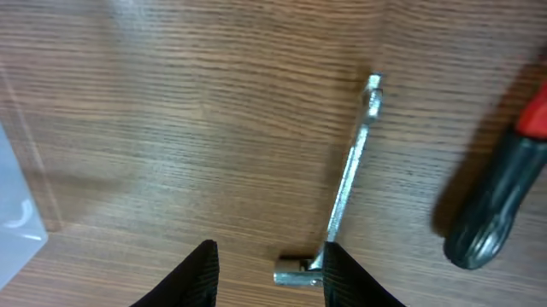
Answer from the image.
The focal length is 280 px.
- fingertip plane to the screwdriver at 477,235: 0.03m.
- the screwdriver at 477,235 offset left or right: 0.10m right.
